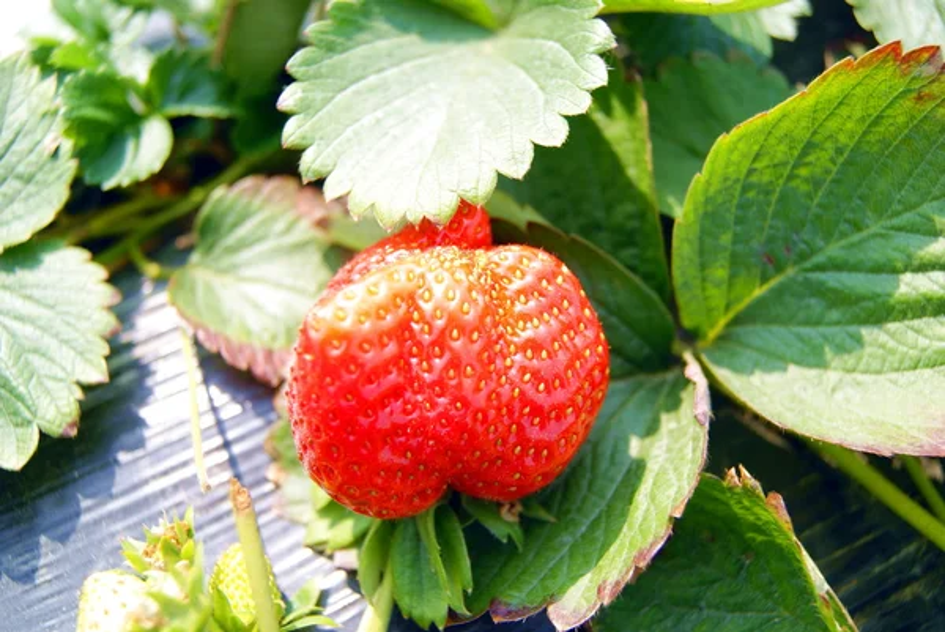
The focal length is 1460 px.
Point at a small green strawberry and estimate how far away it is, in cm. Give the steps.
Location: (238, 587)
Opposite edges: (219, 558), (279, 617)
Apparent span = sqrt((279 - 219)**2 + (617 - 558)**2) = 84 px
True span ~ 1.2 cm
Depth = focal length * true span / apparent span = 1460 * 1.2 / 84 = 20.9 cm
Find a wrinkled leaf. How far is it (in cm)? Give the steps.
Location: (599, 508)
Opposite edges: (507, 618), (693, 388)
Apparent span = sqrt((693 - 507)**2 + (618 - 388)**2) = 296 px
True span ~ 4.3 cm
Depth = focal length * true span / apparent span = 1460 * 4.3 / 296 = 21.2 cm
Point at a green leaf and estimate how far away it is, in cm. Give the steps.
Location: (604, 180)
Opposite edges: (594, 95), (663, 297)
Apparent span = sqrt((663 - 594)**2 + (297 - 95)**2) = 213 px
True span ~ 3.4 cm
Depth = focal length * true span / apparent span = 1460 * 3.4 / 213 = 23.3 cm
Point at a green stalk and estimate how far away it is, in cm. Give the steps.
Location: (180, 208)
Opposite edges: (98, 262), (270, 152)
Apparent span = sqrt((270 - 98)**2 + (262 - 152)**2) = 204 px
True span ~ 3.8 cm
Depth = focal length * true span / apparent span = 1460 * 3.8 / 204 = 27.2 cm
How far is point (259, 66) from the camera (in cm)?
26.8
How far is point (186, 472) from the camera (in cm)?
23.4
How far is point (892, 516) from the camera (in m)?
0.23
